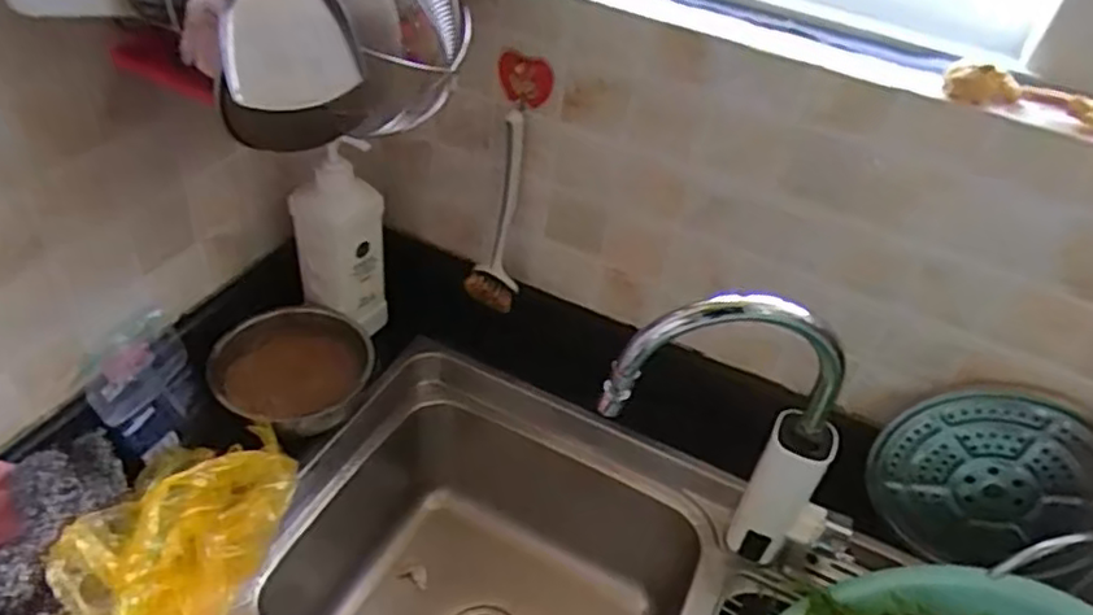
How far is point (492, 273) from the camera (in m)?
0.833
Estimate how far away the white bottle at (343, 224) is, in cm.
88.8
